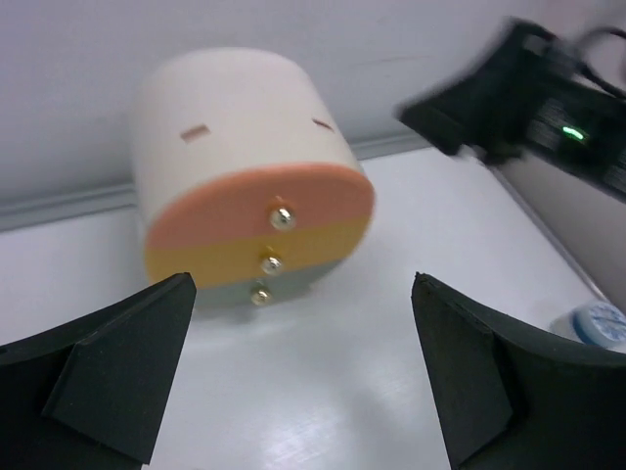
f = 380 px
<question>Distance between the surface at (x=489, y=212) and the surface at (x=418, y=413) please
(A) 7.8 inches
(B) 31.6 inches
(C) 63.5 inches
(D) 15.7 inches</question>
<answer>(D)</answer>
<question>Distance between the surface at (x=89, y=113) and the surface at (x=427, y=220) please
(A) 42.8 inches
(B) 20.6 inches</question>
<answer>(B)</answer>
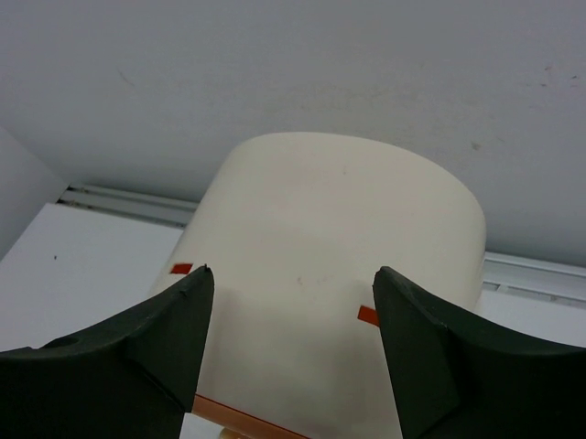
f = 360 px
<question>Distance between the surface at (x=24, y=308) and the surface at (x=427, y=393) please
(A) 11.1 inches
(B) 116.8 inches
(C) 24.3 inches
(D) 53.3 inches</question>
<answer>(C)</answer>
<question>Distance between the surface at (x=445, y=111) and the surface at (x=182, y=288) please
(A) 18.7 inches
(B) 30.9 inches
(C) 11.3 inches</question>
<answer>(C)</answer>
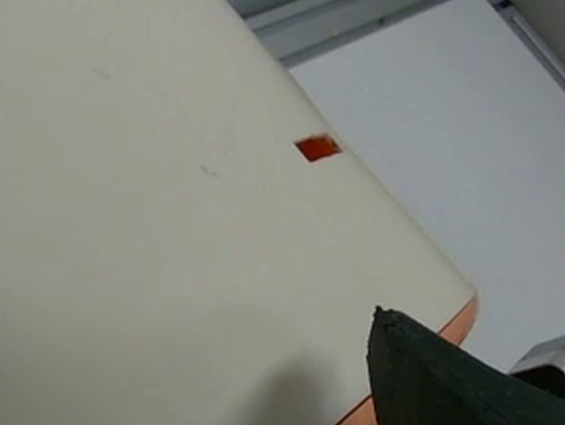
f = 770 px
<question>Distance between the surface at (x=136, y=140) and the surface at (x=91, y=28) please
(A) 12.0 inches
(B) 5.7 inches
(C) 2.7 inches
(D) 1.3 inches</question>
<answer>(D)</answer>
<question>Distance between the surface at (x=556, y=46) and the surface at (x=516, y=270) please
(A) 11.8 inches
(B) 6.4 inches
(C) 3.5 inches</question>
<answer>(A)</answer>
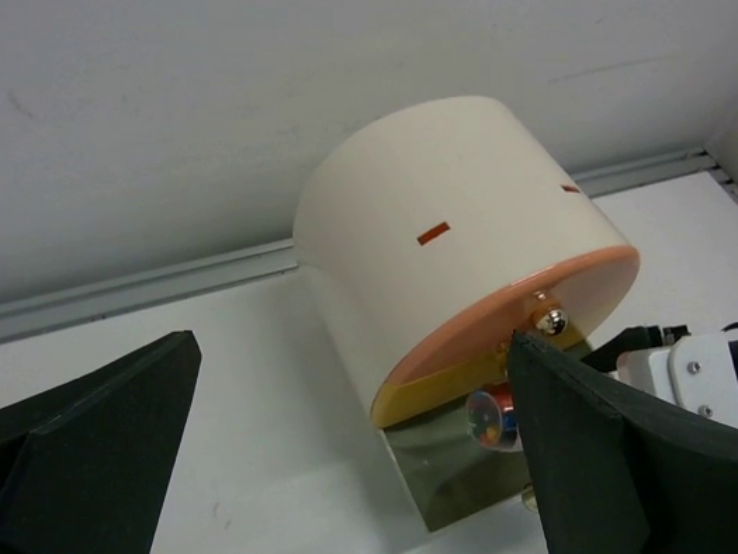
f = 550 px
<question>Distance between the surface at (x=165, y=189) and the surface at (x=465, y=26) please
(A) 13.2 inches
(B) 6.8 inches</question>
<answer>(A)</answer>
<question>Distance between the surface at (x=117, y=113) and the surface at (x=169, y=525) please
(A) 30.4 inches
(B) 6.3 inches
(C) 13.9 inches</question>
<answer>(C)</answer>
